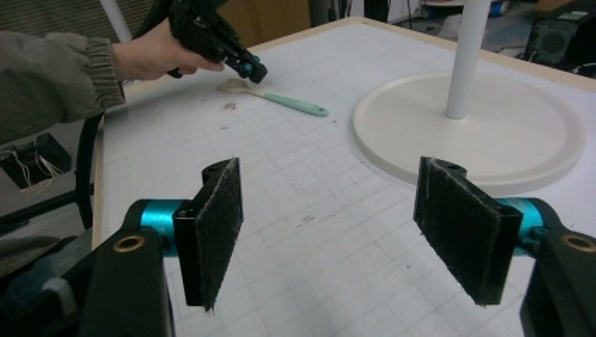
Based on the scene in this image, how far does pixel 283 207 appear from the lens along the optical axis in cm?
26.5

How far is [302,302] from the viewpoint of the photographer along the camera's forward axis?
7.79 inches

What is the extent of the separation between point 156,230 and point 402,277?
17.3 centimetres

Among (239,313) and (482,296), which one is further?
(239,313)

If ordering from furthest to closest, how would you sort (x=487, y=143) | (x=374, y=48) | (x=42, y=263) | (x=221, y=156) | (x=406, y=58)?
(x=374, y=48)
(x=406, y=58)
(x=42, y=263)
(x=221, y=156)
(x=487, y=143)

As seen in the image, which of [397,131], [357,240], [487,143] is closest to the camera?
[357,240]

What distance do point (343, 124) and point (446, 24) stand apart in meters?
2.410

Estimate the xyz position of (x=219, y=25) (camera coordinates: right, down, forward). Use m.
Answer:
(-0.108, -0.196, 0.420)

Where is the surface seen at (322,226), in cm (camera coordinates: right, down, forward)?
(1.9, 4.7, 24.2)

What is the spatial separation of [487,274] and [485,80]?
1.174ft

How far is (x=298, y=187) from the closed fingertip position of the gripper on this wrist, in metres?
0.169

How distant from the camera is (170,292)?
217 millimetres

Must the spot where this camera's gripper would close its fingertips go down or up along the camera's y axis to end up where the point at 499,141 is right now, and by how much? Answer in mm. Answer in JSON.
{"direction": "up", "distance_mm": 30}

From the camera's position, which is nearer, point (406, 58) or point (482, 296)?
point (482, 296)

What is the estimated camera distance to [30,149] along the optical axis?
1.446 metres

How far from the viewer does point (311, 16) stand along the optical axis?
7.675 feet

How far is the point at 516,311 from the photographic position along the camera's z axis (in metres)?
0.175

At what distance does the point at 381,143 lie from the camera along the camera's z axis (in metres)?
0.294

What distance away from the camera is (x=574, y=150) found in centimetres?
24.8

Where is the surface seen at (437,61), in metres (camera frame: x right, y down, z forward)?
(0.202, -0.154, 0.439)

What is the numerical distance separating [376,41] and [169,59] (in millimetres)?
343

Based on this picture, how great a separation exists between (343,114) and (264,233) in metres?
0.185

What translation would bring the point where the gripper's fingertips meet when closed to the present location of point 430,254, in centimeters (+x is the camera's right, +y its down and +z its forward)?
(8.3, 5.4, 9.8)

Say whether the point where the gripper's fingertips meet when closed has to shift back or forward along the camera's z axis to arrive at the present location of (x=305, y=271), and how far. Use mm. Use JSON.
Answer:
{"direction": "forward", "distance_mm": 102}

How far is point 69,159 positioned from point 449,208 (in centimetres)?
196.9

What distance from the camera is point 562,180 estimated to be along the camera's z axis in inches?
9.53

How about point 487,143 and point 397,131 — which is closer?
point 487,143
